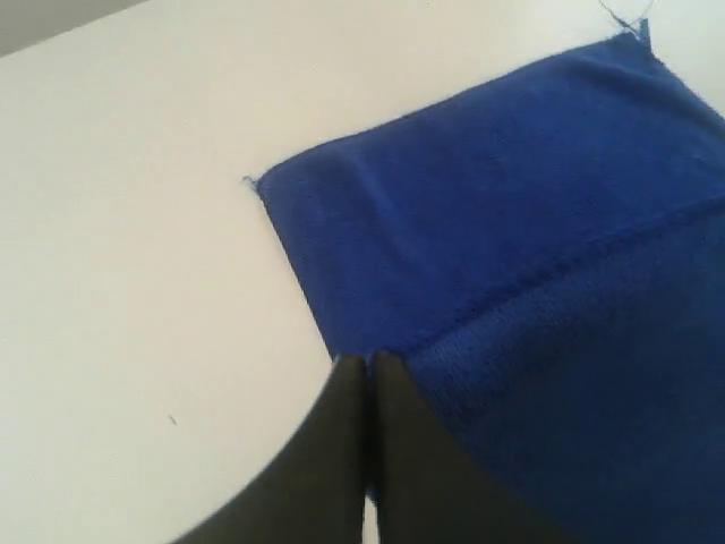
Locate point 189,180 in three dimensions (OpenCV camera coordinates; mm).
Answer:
(-113, -44, 370)

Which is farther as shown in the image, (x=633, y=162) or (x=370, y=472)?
(x=633, y=162)

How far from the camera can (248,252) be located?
33.9cm

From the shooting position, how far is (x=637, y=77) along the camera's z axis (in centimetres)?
37.5

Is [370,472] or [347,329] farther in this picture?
[347,329]

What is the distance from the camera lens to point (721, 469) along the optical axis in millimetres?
257

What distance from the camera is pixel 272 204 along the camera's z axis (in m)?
0.352

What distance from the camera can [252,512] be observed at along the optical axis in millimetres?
64

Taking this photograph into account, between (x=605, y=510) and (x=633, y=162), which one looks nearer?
(x=605, y=510)

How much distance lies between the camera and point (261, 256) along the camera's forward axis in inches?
13.29

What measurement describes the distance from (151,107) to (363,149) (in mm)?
162

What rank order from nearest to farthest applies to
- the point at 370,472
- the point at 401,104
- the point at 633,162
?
the point at 370,472 < the point at 633,162 < the point at 401,104

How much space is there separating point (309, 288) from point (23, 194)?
0.697 feet

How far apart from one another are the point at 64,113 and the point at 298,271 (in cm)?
22.7

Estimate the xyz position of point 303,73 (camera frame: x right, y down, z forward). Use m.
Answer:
(-0.042, -0.128, 0.412)

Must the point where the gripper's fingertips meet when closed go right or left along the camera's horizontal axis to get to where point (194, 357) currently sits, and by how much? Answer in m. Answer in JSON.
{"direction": "left", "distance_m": 0.093}

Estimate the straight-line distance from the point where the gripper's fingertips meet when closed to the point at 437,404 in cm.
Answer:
16.0

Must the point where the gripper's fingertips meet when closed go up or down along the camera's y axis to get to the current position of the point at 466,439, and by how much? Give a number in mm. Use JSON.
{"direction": "down", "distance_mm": 59}

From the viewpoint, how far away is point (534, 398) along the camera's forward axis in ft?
0.889

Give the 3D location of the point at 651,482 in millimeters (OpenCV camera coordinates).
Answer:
(132, 106, 255)

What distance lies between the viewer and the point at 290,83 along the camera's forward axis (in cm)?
40.7

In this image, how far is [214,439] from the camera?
286mm

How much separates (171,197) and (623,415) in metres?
0.289

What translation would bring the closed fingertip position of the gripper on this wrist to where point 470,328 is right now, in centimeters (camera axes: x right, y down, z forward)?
(5.5, 1.0, 16.6)

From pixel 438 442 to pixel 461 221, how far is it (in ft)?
0.809

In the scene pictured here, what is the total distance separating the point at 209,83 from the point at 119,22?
111mm

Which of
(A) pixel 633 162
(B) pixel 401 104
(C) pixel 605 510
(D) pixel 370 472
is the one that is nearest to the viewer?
(D) pixel 370 472
